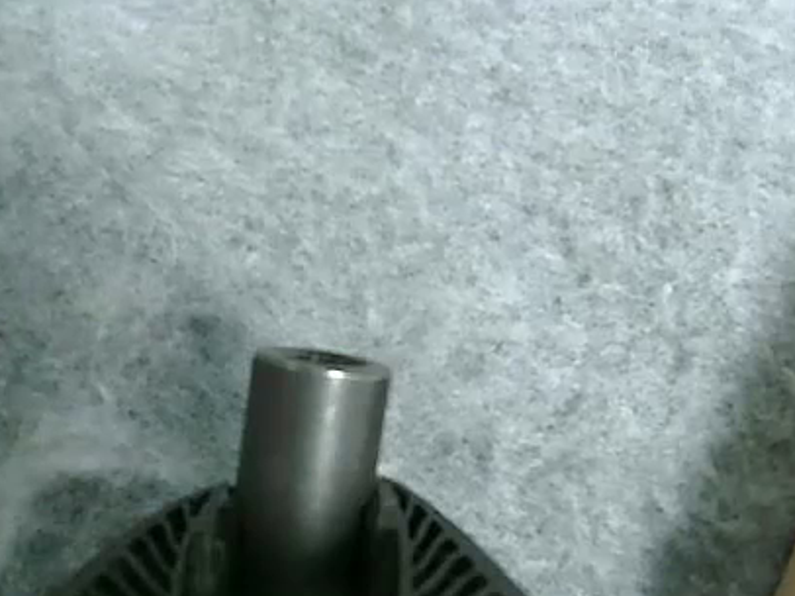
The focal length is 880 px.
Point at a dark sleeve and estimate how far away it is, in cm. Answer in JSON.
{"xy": [308, 479], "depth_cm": 11.9}
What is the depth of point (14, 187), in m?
0.193
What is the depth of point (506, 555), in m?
0.175
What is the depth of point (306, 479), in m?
0.119
